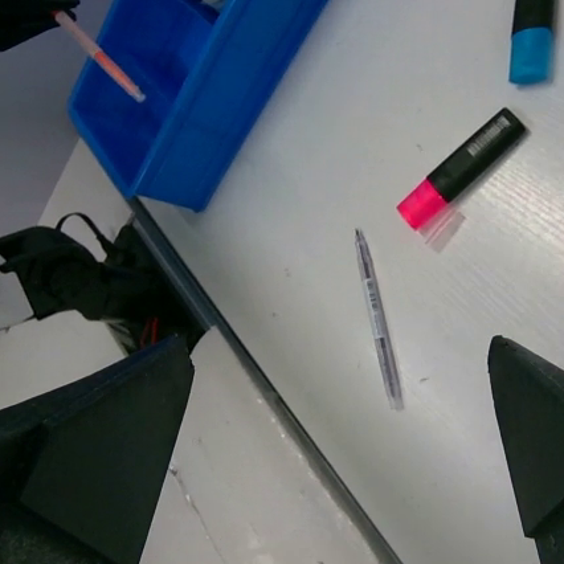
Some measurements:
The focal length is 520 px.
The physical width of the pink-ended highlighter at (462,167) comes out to twenty-five millimetres.
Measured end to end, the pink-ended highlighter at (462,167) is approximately one hundred three millimetres.
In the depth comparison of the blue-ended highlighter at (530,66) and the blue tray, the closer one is the blue-ended highlighter.
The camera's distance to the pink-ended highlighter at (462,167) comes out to three hundred sixty-four millimetres.
